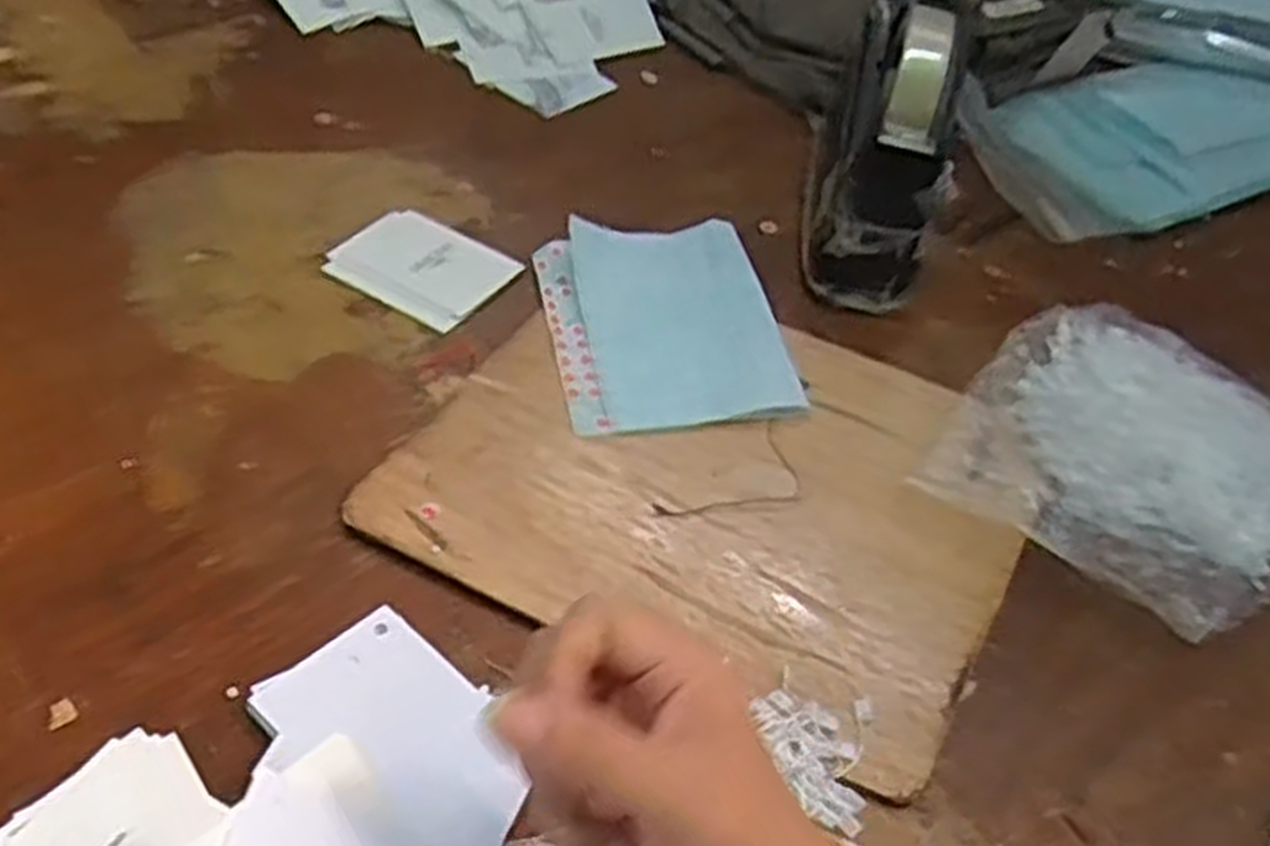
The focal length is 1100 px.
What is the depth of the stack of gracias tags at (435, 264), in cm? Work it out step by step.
Edges: (322, 270), (523, 265)
Real size ≈ 11.6 cm
Size in the image = √((523 - 322)² + (270 - 265)²) = 201 px
Distance = focal length · real size / size in the image = 1100 · 11.6 / 201 = 63.5 cm
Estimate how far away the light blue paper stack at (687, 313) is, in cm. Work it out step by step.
Edges: (536, 251), (806, 407)
Real size ≈ 17.3 cm
Size in the image = √((806 - 536)² + (407 - 251)²) = 312 px
Distance = focal length · real size / size in the image = 1100 · 17.3 / 312 = 61.0 cm
